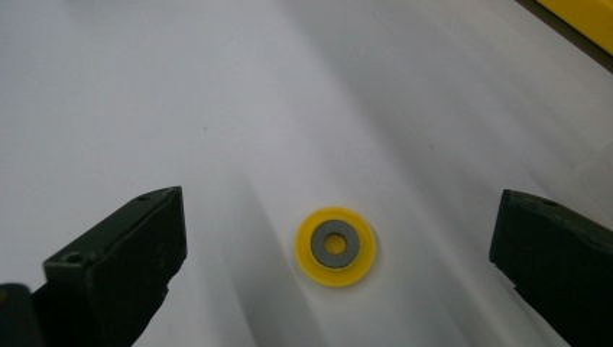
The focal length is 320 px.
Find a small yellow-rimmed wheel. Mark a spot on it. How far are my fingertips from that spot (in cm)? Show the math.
Where the fingertips would meet: at (330, 191), depth: about 11.2 cm
Small yellow-rimmed wheel: at (334, 239), depth: about 12.2 cm
Ahead = object depth - fingertip depth = 12.2 - 11.2 = 1.0 cm
Right of the fingertips: about 0.2 cm
Down from the fingertips: about 1.9 cm
Straight-line distance = sqrt(ahead^2 + right^2 + down^2) = sqrt(1.0^2 + 0.2^2 + 1.9^2) = 2.2 cm
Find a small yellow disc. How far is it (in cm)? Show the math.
Position in the image: (330, 276)
Opposite edges: (295, 246), (375, 246)
Apparent span = 375 - 295 = 80 px
Real span: about 3.0 cm
Depth = focal length * real span / apparent span = 320 * 3.0 / 80 = 12.0 cm
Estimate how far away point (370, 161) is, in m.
0.137
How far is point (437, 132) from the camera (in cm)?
14.2
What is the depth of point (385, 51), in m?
0.166
